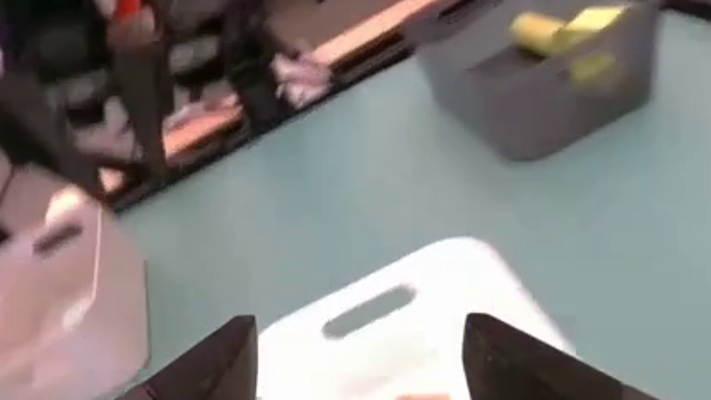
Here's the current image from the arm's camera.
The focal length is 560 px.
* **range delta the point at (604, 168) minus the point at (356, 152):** -13.2 centimeters.
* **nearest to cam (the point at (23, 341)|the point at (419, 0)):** The point at (23, 341).
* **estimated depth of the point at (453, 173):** 45.9 centimeters.
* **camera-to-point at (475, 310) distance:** 31.2 centimeters.
